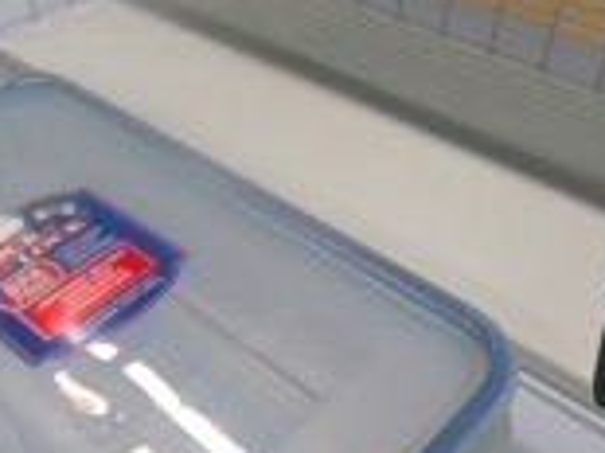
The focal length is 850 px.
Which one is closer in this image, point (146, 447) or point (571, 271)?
point (146, 447)

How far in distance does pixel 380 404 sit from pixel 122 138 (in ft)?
0.383

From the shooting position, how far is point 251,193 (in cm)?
23.6

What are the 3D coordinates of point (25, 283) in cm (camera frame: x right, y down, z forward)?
(-6.8, 1.4, 20.2)

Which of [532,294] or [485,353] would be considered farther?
[532,294]

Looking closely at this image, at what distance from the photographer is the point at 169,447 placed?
172 mm

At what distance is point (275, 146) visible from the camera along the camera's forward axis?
34.9 cm

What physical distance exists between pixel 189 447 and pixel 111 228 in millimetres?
71

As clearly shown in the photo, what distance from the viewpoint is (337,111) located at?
0.372 metres

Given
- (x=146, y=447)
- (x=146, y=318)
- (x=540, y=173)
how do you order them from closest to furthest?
(x=146, y=447)
(x=146, y=318)
(x=540, y=173)

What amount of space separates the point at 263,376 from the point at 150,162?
8.4 centimetres

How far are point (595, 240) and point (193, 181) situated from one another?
0.155m

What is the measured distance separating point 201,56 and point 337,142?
0.298 feet

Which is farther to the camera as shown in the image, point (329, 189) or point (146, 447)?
point (329, 189)

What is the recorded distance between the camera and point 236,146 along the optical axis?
34.8 centimetres

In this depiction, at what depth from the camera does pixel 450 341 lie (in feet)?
0.662

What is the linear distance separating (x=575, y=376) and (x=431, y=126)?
0.133 metres

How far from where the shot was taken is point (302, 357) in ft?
0.635

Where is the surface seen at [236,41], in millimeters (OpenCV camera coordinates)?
(-34, -91, 415)

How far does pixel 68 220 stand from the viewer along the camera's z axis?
0.221 meters

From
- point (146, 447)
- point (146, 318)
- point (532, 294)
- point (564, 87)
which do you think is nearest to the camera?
point (146, 447)

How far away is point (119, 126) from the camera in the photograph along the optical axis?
0.258m

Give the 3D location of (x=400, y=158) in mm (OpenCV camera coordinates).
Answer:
(37, -27, 347)
